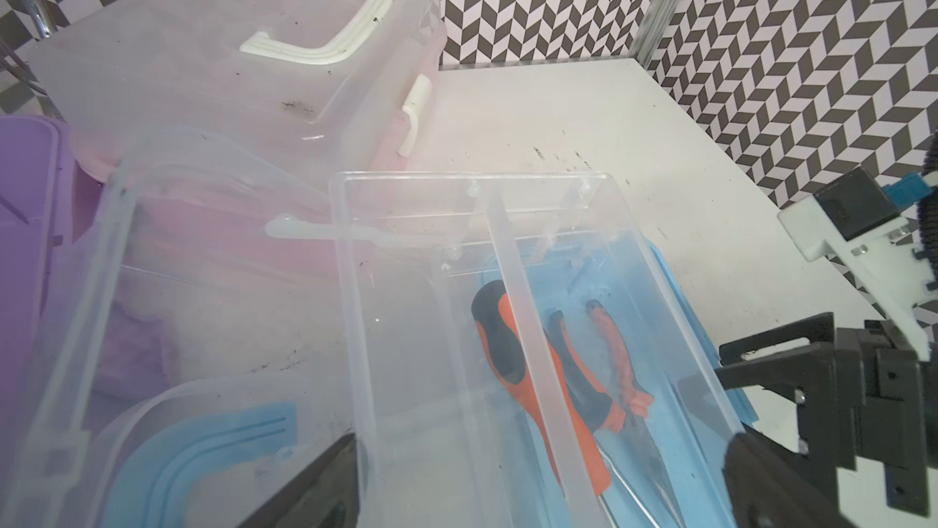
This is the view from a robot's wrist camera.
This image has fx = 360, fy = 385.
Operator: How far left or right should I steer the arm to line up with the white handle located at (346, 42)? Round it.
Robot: 11 centimetres left
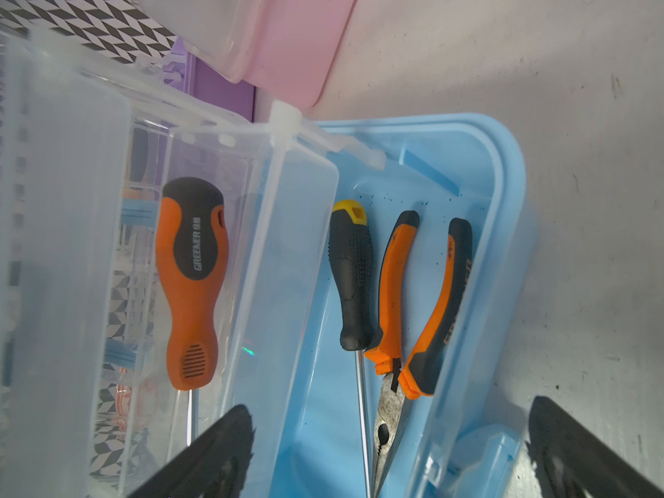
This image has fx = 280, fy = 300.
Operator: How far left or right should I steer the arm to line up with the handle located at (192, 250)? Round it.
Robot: 8 centimetres left
